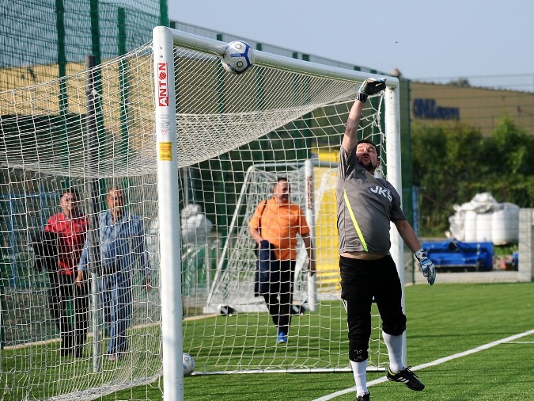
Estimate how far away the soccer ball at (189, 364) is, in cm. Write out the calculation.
Opposite edges: (186, 352), (188, 376)
Actual size ~ 23.7 cm
Size in the image = sqrt((188 - 186)**2 + (376 - 352)**2) = 24 px
Focal length ~ 1760 px
Distance = focal length * actual size / size in the image = 1760 * 23.7 / 24 = 1738.0 cm
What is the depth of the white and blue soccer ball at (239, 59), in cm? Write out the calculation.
Opposite edges: (237, 40), (237, 75)
Actual size ~ 25.4 cm
Size in the image = 75 - 40 = 35 px
Distance = focal length * actual size / size in the image = 1760 * 25.4 / 35 = 1277.3 cm
